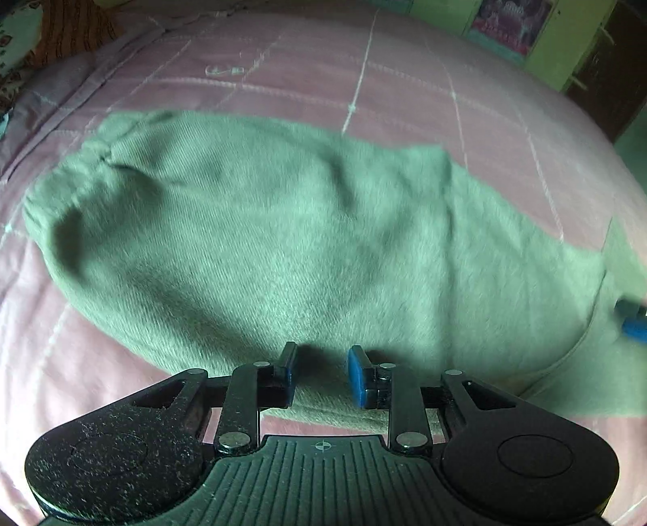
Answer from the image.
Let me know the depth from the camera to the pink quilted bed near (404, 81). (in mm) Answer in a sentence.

The pink quilted bed near (404, 81) sits 392 millimeters from the camera.

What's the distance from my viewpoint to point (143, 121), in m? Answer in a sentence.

The camera is separated from point (143, 121) by 0.195 meters.

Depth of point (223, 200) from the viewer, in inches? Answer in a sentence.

Looking through the camera, point (223, 200) is about 7.8 inches away.

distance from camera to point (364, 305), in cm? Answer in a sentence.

Point (364, 305) appears at a camera distance of 18.8 centimeters.

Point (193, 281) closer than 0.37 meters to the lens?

Yes

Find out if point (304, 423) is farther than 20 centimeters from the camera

No

